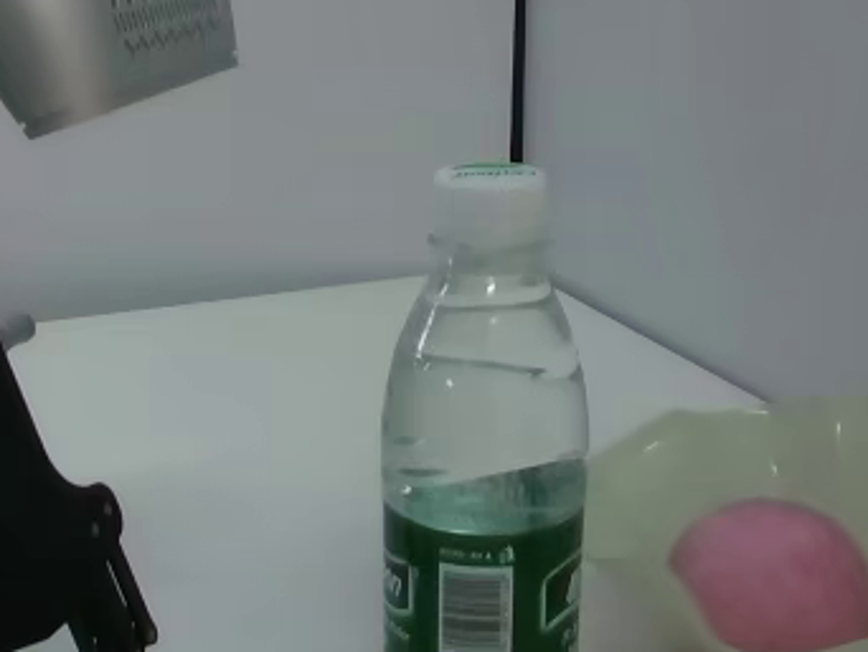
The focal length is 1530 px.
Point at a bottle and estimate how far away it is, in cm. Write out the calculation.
Pixel: (483, 432)
Edges: (384, 466), (585, 466)
Span in pixels = 585 - 384 = 201 px
True span ≈ 5.7 cm
Distance = focal length · true span / span in pixels = 1530 · 5.7 / 201 = 43.4 cm
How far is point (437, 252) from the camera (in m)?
0.425
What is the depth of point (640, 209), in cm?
84.7
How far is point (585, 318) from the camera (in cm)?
89.2
